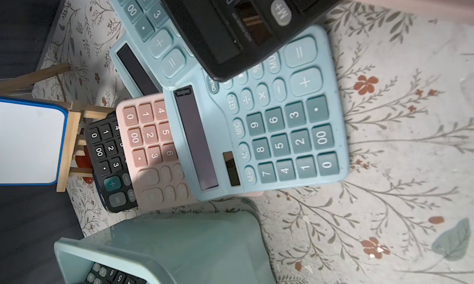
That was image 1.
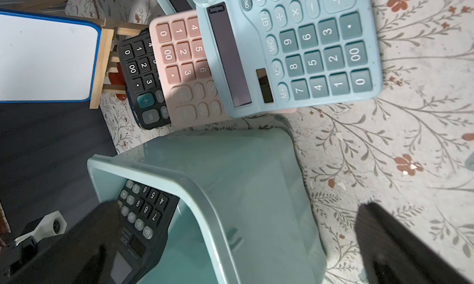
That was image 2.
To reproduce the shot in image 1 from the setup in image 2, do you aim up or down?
up
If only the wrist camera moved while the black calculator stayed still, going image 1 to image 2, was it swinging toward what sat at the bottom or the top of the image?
the bottom
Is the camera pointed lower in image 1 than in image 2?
no
